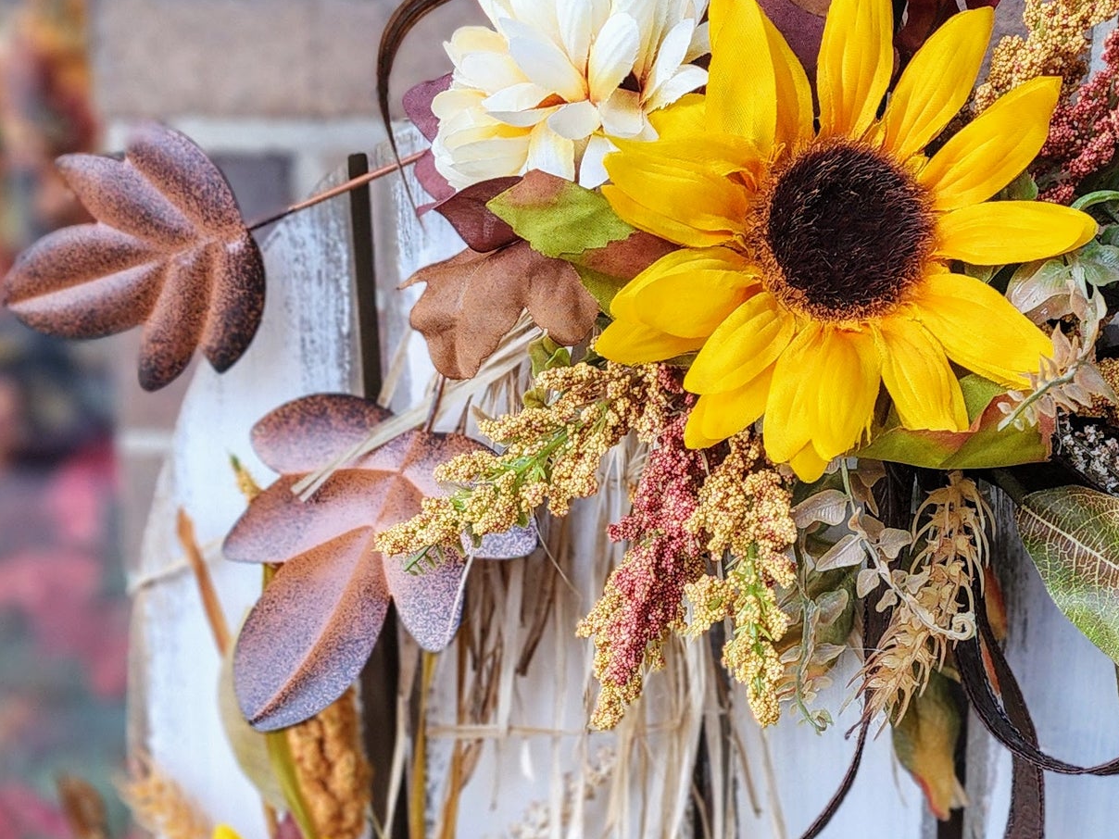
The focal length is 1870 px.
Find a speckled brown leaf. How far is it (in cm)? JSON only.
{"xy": [339, 556], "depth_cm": 58.1}
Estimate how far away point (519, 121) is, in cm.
50.4
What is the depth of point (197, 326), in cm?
60.4
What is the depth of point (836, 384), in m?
0.485
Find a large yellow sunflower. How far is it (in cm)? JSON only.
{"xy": [836, 229], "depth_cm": 49.3}
